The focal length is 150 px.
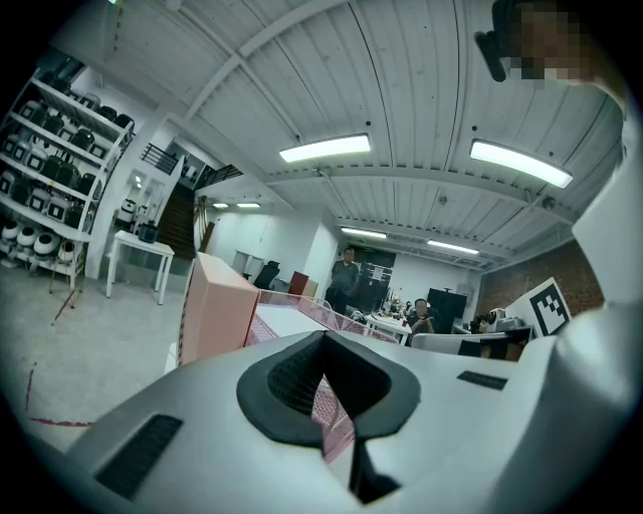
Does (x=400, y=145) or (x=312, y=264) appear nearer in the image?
(x=400, y=145)

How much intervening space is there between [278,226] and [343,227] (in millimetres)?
1806

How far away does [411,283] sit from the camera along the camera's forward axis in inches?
171.34

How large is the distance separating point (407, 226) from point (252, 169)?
3.80 meters

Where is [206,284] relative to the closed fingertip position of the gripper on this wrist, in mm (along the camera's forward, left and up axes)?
(24, 129, 24)

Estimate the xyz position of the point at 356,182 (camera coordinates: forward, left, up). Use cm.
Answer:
(255.4, -60.7, 135.1)

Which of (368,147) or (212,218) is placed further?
(212,218)

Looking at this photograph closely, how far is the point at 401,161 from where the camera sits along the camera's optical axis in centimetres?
175.1

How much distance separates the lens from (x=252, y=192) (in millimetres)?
4111

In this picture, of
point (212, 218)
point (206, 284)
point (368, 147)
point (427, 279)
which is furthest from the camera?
point (212, 218)

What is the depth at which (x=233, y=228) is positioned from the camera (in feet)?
15.98

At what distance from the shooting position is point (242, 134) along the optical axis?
194.0cm

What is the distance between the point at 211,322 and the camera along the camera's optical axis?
0.13 m

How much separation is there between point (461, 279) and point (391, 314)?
133.95 inches

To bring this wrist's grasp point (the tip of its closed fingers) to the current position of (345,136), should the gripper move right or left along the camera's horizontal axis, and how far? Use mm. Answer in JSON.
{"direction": "right", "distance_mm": 222}

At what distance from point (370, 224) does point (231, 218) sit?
15.830 ft

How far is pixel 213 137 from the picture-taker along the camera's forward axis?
1888 millimetres

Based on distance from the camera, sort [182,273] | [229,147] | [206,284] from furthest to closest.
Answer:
[182,273] → [229,147] → [206,284]

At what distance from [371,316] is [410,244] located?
10.124 ft

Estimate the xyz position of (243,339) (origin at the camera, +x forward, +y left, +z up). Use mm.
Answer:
(157, 95, -100)

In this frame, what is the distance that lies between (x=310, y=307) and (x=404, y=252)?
15.849ft

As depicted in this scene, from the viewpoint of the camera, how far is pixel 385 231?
3.71 metres

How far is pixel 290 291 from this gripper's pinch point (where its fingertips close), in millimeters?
3509

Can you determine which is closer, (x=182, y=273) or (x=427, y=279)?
(x=182, y=273)

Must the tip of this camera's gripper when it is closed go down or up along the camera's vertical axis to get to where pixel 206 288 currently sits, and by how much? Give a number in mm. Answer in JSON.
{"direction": "up", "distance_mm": 21}

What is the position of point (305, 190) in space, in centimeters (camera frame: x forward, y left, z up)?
(337.5, 39.1, 155.9)

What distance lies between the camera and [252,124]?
1737 mm
